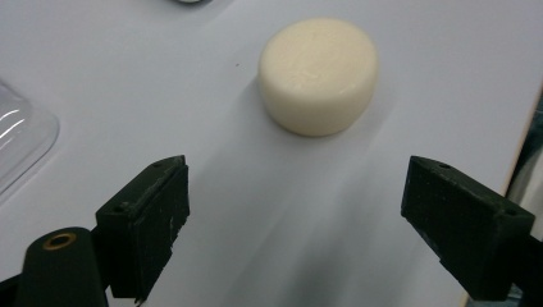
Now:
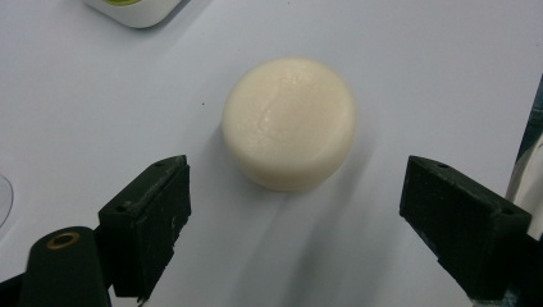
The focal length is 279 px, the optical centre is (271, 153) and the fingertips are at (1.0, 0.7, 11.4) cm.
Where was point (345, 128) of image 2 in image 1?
[369, 73]
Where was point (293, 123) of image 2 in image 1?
[323, 65]
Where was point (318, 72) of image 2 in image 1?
[346, 28]
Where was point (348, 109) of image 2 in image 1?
[373, 59]
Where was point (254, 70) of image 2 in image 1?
[290, 26]
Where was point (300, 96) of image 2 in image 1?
[330, 45]
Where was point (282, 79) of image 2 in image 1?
[313, 33]
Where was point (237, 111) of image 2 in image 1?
[274, 56]
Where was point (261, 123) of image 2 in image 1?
[295, 64]
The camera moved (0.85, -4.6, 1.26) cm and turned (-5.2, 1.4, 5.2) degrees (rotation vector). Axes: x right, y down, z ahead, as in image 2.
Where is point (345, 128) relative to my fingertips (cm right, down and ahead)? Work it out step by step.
In image 1: (369, 73)
Lens distortion: small
With the camera's turn undone = (369, 73) rotated by (5.2, -1.4, -5.2) degrees = (355, 37)
Disparity in y = 37 - 128 = -91 px
Pixels from centre = 37 - 153 = -116 px
Depth = (focal length × move down - pixels from centre × move ahead) / disparity = (279 × (-4.6) - (-116) × 1.26) / (-91) = (-1283.4 - (-146.16)) / (-91) = -1137.24 / (-91) = 12.5 cm
Right of the camera = (x - centre x) × depth / focal length = (345 - 271) × 12.5 / 279 = 3.3 cm
Down from the camera = (y - centre y) × depth / focal length = (128 - 153) × 12.5 / 279 = -1.1 cm
Offset = (right, down, depth) - fingertips = (3.3, -1.1, 12.5) - (1.0, 0.7, 11.4) = (2.3, -1.8, 1.1) cm
Between the fingers? no
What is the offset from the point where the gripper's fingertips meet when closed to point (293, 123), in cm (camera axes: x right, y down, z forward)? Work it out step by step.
In image 1: (323, 65)
Lens distortion: small
With the camera's turn undone = (323, 65) rotated by (5.2, -1.4, -5.2) degrees = (308, 32)
Disparity in y = 32 - 123 = -91 px
Pixels from centre = 32 - 153 = -121 px
Depth = (focal length × move down - pixels from centre × move ahead) / disparity = (279 × (-4.6) - (-121) × 1.26) / (-91) = (-1283.4 - (-152.46)) / (-91) = -1130.94 / (-91) = 12.4 cm
Right of the camera = (x - centre x) × depth / focal length = (293 - 271) × 12.4 / 279 = 1.0 cm
Down from the camera = (y - centre y) × depth / focal length = (123 - 153) × 12.4 / 279 = -1.3 cm
Offset = (right, down, depth) - fingertips = (1.0, -1.3, 12.4) - (1.0, 0.7, 11.4) = (0.0, -2.0, 1.0) cm
Between the fingers? no
